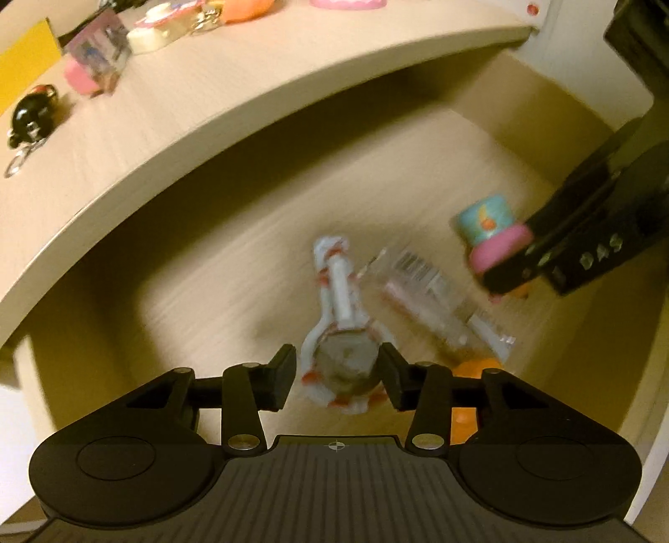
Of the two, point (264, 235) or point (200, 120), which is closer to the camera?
point (200, 120)

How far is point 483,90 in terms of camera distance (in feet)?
0.767

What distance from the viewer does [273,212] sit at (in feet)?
0.757

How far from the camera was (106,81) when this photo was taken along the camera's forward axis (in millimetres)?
121

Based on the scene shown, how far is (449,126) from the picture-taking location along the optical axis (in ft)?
0.882

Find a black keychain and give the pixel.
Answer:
[31,119]

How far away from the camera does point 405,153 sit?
254 millimetres

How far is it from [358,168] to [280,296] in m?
0.121

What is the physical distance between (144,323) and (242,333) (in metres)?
0.076

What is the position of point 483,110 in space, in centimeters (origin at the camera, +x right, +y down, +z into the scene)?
(14.1, -16.2, 25.0)

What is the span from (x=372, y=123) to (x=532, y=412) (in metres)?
0.272

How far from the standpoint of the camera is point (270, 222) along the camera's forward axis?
0.227 meters

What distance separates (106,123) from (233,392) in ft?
0.505

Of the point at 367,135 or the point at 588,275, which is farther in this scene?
the point at 367,135

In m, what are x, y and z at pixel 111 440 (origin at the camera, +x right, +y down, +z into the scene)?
(-0.050, 0.036, 0.050)

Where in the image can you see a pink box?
[96,71]

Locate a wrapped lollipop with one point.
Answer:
(341, 364)

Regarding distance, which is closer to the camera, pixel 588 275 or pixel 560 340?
pixel 588 275

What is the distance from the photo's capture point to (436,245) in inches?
8.60

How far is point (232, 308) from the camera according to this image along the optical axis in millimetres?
201
